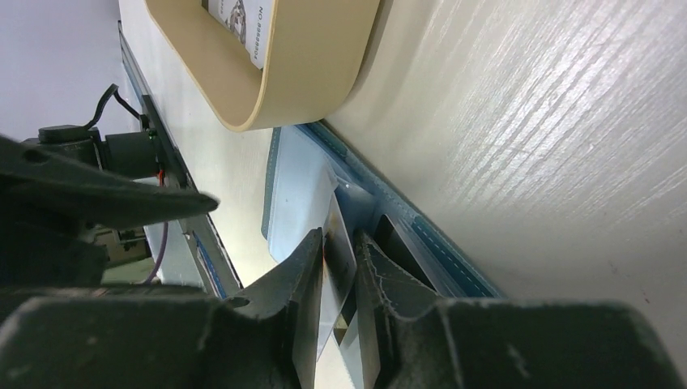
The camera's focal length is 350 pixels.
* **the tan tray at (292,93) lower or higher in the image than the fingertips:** higher
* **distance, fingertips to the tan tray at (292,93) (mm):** 62
